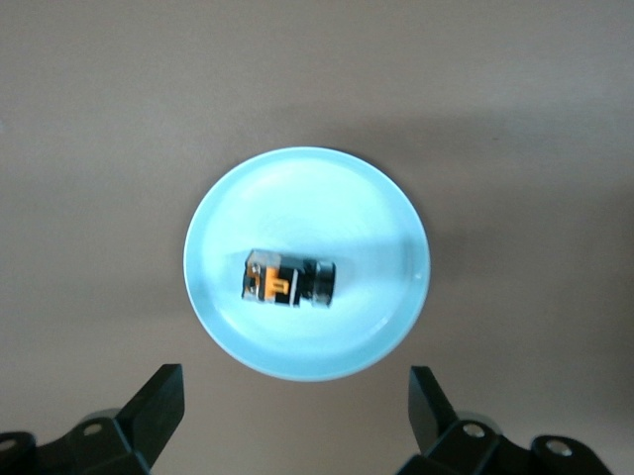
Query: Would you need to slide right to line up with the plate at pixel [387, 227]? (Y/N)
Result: Y.
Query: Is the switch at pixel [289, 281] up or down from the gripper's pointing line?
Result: up
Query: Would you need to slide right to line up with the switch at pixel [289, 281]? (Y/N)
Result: N.
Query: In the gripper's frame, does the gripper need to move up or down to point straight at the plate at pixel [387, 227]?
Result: up
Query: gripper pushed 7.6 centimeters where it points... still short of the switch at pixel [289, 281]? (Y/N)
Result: Y.
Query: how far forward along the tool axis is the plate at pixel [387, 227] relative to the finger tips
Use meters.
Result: 0.134
